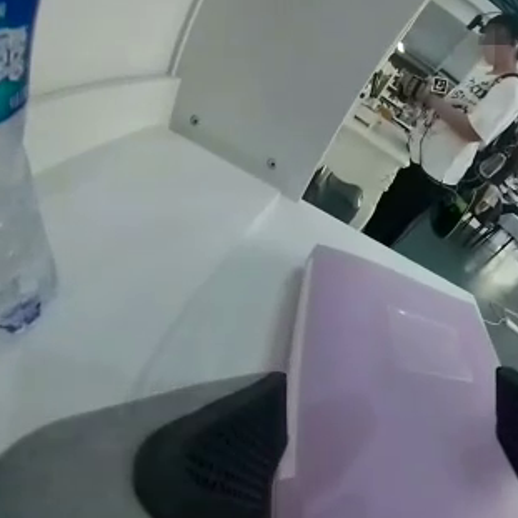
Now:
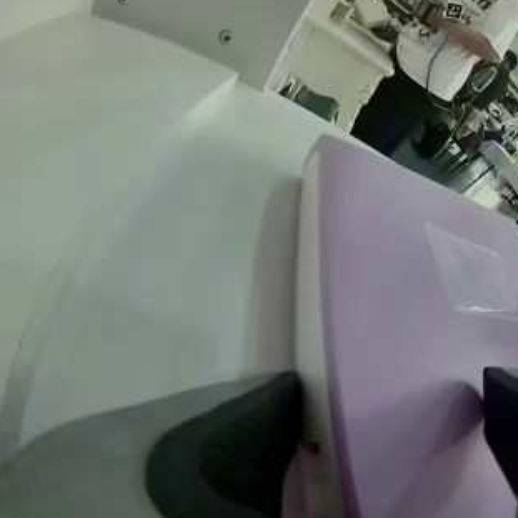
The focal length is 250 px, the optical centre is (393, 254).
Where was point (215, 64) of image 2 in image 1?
[263, 183]
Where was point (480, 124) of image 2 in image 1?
[497, 198]
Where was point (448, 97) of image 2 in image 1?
[454, 182]
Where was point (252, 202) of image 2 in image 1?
[284, 287]
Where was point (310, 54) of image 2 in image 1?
[338, 147]
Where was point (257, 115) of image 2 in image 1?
[290, 220]
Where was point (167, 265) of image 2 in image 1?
[230, 323]
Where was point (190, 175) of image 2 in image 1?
[246, 267]
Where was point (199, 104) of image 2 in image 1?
[251, 215]
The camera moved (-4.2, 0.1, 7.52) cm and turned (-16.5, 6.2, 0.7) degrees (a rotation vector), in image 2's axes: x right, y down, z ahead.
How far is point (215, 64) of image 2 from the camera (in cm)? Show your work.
Same point in image 1: (263, 183)
Lens distortion: too large to triangulate
Depth ≈ 17.6 cm
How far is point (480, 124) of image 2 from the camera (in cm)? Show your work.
Same point in image 1: (497, 198)
Lens distortion: too large to triangulate
Depth ≈ 251.3 cm
